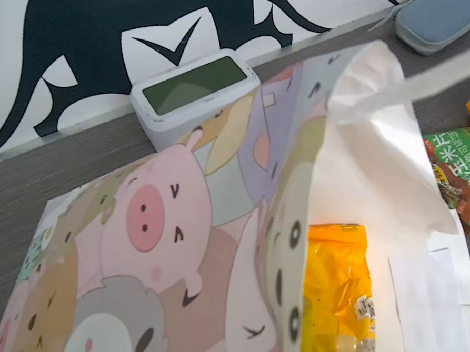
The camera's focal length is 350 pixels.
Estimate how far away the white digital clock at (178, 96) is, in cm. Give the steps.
Real span ~ 13.3 cm
Endpoints: (140, 122), (237, 58)
Apparent span = sqrt((237 - 140)**2 + (122 - 58)**2) = 116 px
Distance from the camera = focal length * real span / apparent span = 350 * 13.3 / 116 = 40.1 cm
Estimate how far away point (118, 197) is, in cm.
17.5
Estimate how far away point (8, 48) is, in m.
0.345
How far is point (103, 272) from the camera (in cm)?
15.8
